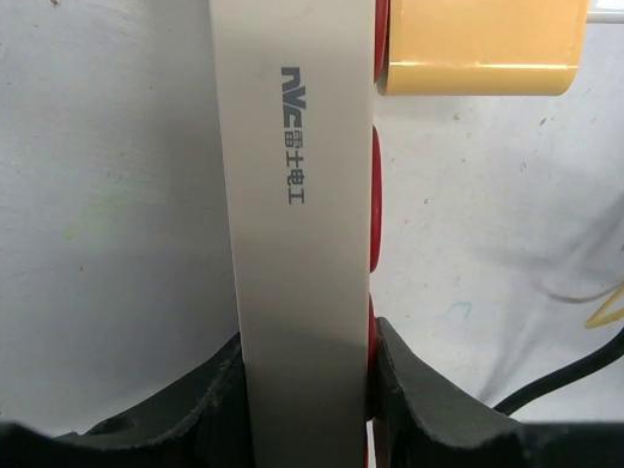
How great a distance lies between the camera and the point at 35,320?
0.123 metres

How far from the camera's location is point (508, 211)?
0.604ft

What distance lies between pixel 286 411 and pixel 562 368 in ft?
0.637

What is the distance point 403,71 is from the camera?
101 mm

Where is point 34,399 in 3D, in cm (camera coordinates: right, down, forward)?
(-7.5, 4.5, 12.9)

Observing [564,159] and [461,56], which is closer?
[461,56]

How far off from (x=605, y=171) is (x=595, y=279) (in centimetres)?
5.8

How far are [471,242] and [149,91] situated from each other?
4.96 inches

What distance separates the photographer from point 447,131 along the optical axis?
160mm

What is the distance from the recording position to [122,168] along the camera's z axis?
0.121 metres

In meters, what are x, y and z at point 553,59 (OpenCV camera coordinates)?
(0.054, -0.039, 0.100)

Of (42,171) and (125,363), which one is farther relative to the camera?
(125,363)

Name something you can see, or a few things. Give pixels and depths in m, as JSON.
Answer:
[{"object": "yellow plug", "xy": [482, 18], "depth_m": 0.097}, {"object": "cream socket strip", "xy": [296, 196], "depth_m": 0.092}]

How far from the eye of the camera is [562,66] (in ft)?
0.332

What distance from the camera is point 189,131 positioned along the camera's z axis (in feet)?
0.411

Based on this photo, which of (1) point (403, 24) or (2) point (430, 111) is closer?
(1) point (403, 24)

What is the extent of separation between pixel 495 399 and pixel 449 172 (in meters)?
0.124

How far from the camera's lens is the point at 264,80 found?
8.5cm
